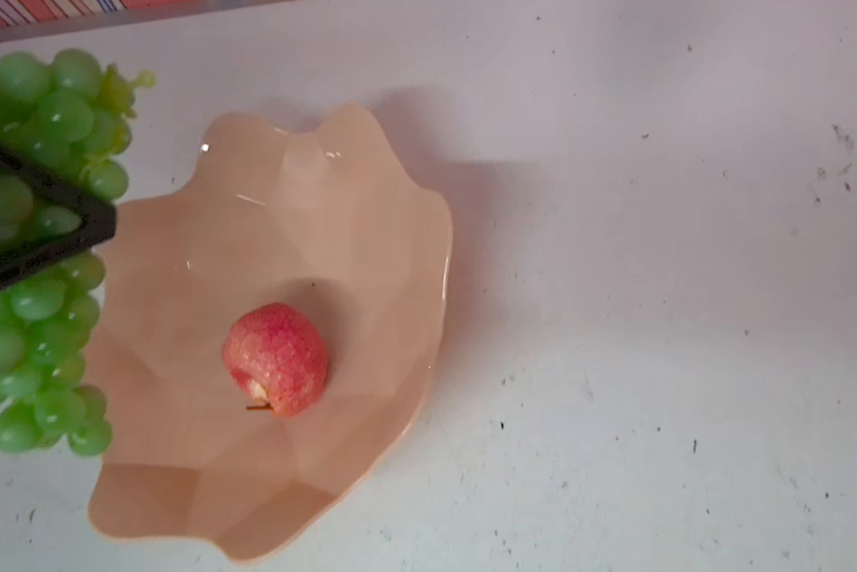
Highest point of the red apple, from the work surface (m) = 0.06
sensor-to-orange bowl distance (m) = 0.39
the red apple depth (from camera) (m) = 0.32
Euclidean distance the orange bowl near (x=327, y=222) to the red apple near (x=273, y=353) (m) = 0.10
